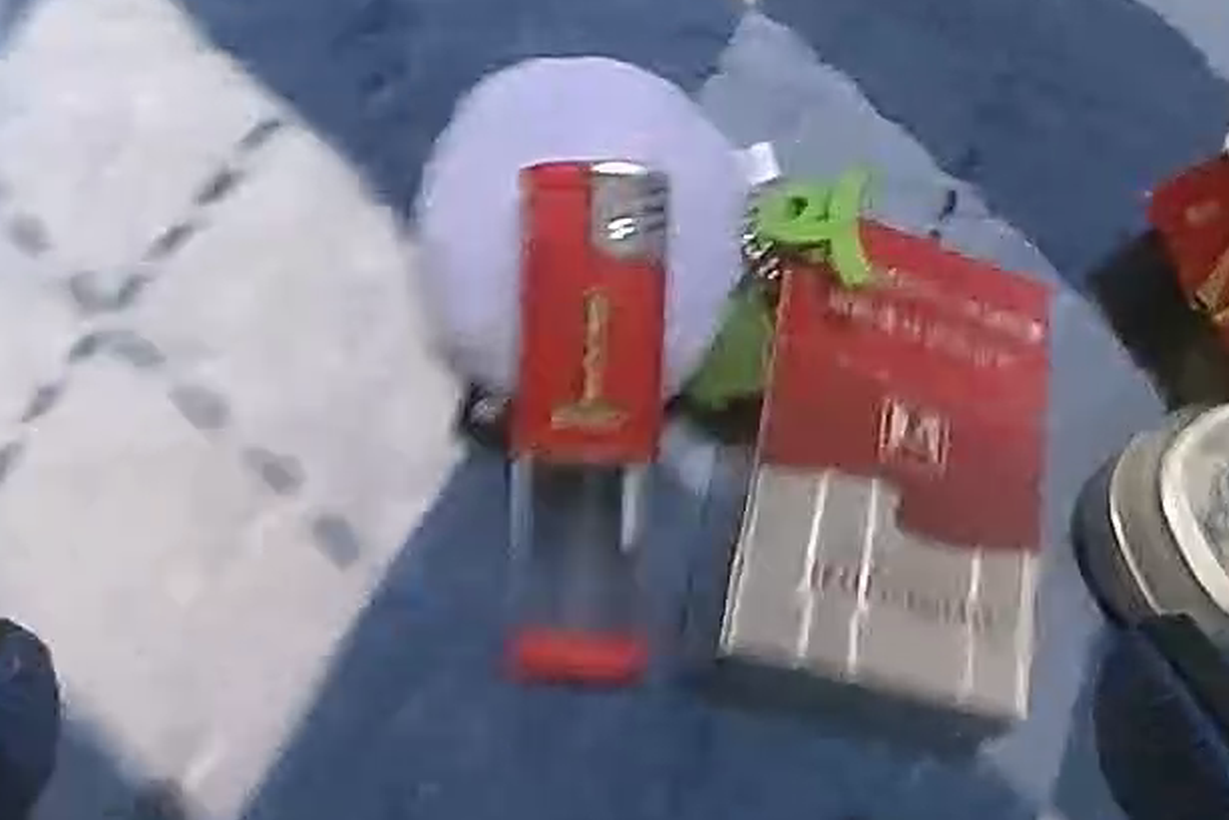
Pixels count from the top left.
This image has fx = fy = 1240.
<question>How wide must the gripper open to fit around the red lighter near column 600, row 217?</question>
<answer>0.023 m</answer>
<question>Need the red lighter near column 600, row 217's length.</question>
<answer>0.082 m</answer>
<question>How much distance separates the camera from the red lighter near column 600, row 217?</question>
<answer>0.190 m</answer>
